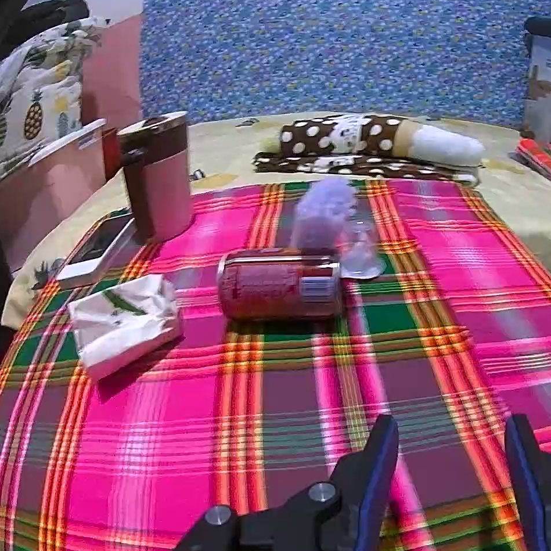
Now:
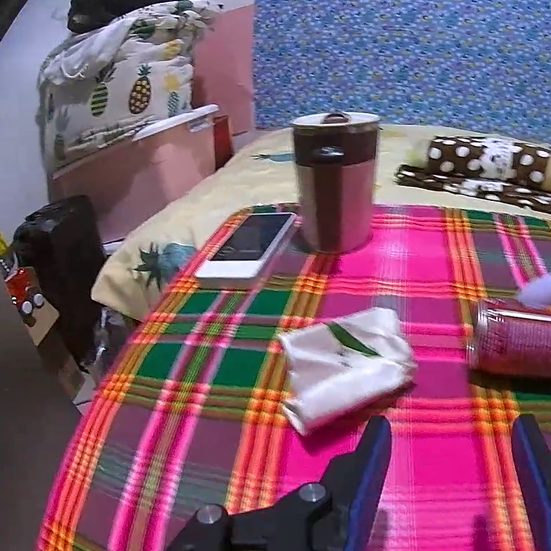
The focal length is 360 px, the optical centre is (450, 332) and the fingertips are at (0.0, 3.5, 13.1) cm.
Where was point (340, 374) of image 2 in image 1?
[112, 331]
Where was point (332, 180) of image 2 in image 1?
[138, 178]
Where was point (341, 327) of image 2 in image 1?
[114, 292]
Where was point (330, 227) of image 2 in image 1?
[143, 217]
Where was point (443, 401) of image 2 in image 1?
[202, 349]
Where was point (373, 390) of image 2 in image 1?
[138, 342]
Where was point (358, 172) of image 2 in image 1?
[166, 166]
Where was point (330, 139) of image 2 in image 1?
[142, 141]
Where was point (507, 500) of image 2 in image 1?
[234, 431]
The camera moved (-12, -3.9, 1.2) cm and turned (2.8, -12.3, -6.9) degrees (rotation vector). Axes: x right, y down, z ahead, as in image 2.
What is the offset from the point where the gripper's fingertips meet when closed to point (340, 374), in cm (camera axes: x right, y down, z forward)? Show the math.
In image 1: (112, 331)
Lens distortion: too large to triangulate
Depth by eye ≈ 18.6 cm
Right of the camera ≈ -5.9 cm
Down from the camera ≈ 2.3 cm
From the fingertips = (right, down, depth) - fingertips = (-5.9, 2.3, 18.6) - (0.0, 3.5, 13.1) = (-5.9, -1.2, 5.5) cm
If I closed now, would that point be between the fingertips? no
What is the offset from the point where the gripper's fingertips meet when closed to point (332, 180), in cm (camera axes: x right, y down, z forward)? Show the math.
In image 1: (138, 178)
Lens distortion: too large to triangulate
Depth by eye ≈ 25.8 cm
Right of the camera ≈ -9.4 cm
Down from the camera ≈ -12.1 cm
From the fingertips = (right, down, depth) - fingertips = (-9.4, -12.1, 25.8) - (0.0, 3.5, 13.1) = (-9.4, -15.6, 12.7) cm
If I closed now, would that point be between the fingertips? no
